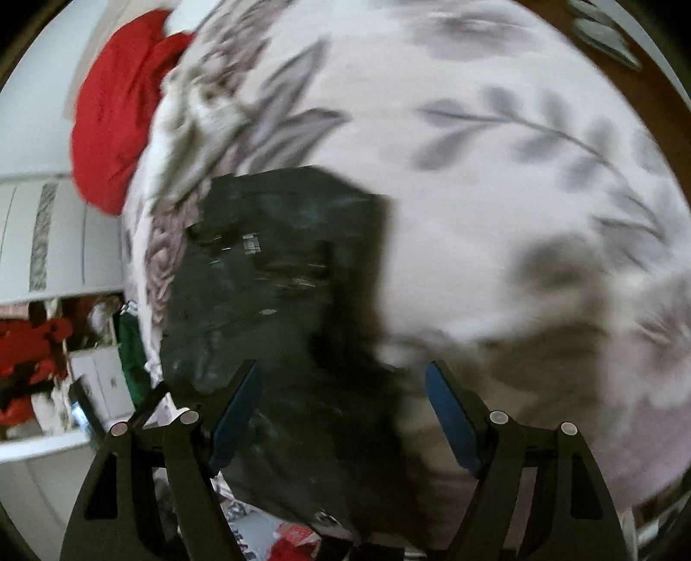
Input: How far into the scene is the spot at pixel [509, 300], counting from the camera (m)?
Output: 0.189 metres from the camera.
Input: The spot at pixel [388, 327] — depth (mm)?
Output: That's 251 millimetres.
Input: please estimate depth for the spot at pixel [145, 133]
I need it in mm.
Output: The spot at pixel [145, 133] sits about 658 millimetres away.
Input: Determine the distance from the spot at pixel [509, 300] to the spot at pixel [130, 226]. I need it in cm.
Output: 121.3 centimetres
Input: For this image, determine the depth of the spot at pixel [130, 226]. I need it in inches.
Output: Approximately 31.9 inches.
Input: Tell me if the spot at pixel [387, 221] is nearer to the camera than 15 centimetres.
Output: Nope
